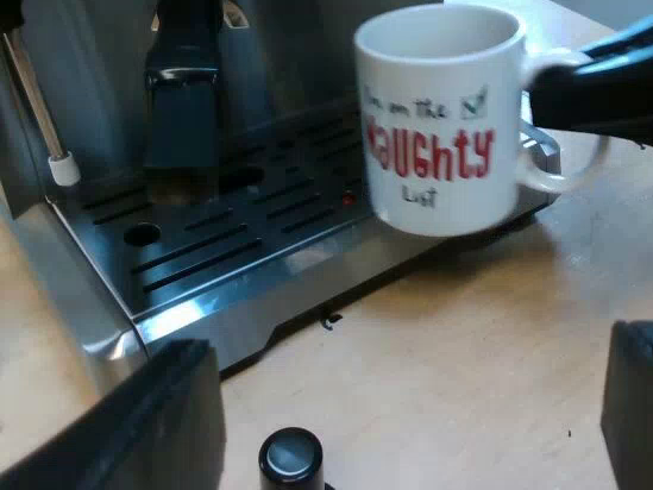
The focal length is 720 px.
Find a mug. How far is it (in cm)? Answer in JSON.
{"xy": [440, 121], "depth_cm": 32.5}
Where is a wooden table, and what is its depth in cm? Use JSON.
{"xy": [500, 359], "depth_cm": 40.7}
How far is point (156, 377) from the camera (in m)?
0.100
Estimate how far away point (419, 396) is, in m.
0.384
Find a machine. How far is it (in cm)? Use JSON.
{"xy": [274, 38], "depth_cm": 43.7}
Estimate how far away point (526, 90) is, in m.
0.340
